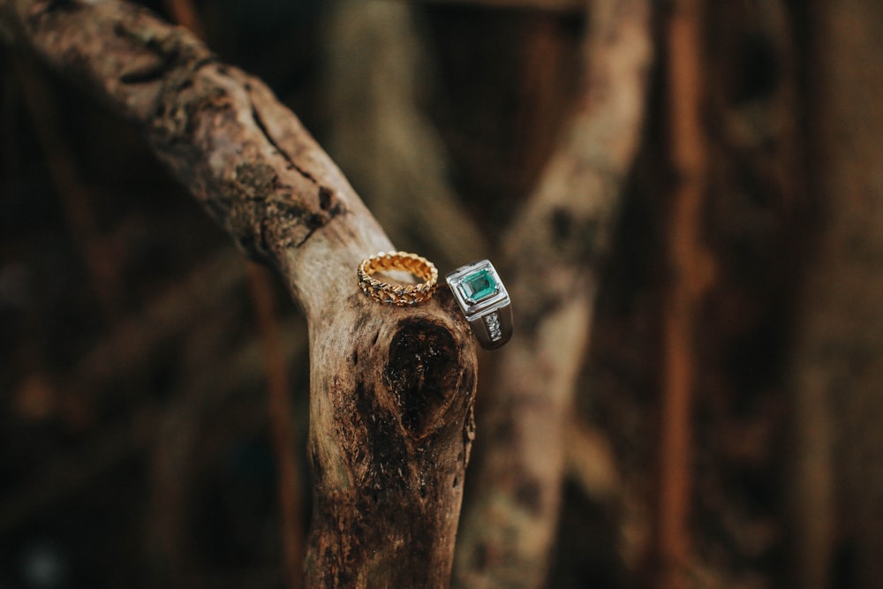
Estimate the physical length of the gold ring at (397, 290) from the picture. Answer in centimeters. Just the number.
2.0
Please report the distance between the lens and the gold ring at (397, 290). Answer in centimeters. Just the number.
21.2
